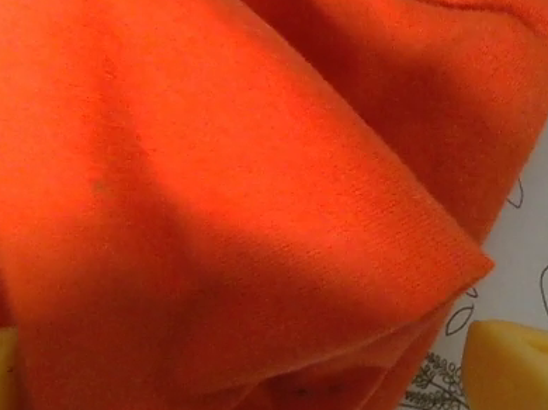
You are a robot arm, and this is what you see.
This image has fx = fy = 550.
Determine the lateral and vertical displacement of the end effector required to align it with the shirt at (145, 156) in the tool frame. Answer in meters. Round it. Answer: Move the gripper 0.02 meters to the left and 0.03 meters up.
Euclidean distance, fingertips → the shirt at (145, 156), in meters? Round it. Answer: Around 0.04 meters to the shirt at (145, 156).
